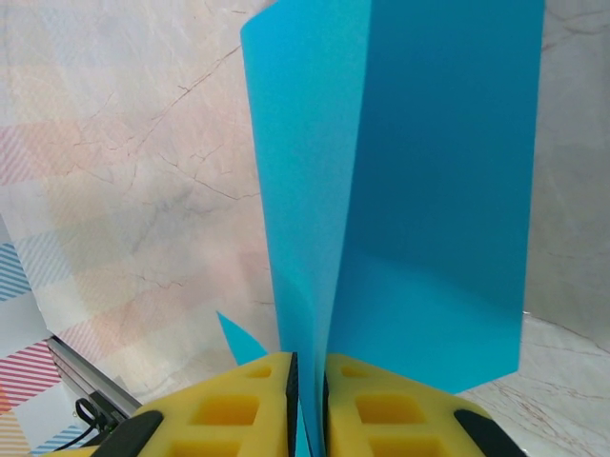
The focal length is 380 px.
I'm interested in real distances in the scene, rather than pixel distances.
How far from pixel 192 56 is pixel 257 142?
0.048 meters

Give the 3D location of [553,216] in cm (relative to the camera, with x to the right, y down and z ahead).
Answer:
(5.9, -0.3, 8.6)

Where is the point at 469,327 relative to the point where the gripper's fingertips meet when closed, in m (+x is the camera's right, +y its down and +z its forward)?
(0.046, -0.008, 0.012)

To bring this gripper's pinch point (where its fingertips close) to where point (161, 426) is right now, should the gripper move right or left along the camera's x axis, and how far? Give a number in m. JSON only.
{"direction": "left", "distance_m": 0.023}

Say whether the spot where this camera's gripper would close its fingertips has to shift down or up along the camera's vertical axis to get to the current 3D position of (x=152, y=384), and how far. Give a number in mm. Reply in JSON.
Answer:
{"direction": "down", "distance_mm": 99}

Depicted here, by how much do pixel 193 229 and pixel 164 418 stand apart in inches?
5.56

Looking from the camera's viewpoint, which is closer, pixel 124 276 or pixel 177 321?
pixel 177 321

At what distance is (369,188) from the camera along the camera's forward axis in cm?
10.8

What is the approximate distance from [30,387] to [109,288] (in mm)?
468

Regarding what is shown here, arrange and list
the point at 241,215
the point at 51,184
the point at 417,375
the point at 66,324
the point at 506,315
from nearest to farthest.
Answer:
1. the point at 506,315
2. the point at 417,375
3. the point at 241,215
4. the point at 51,184
5. the point at 66,324

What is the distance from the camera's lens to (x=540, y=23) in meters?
0.076

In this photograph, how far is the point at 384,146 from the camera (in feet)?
0.334

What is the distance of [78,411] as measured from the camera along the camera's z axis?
1.603 ft

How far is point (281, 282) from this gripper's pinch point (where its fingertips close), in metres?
0.068

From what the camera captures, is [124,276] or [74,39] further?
[124,276]

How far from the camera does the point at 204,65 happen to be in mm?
148

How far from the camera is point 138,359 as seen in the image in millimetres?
327

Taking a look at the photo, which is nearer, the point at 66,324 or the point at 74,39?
the point at 74,39

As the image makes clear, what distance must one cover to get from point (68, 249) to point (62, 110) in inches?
6.28

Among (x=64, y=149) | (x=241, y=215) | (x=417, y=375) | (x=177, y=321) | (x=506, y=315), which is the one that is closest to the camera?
(x=506, y=315)

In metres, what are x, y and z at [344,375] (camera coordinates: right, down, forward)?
(0.009, 0.029, 0.075)

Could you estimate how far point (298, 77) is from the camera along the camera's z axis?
0.385 feet

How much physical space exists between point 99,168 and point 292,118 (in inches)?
7.11

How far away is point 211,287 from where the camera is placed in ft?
0.661

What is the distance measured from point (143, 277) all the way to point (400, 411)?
0.228 meters

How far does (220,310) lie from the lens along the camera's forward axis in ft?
0.664

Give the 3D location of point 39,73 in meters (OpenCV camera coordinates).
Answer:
(-0.187, -0.112, 0.266)
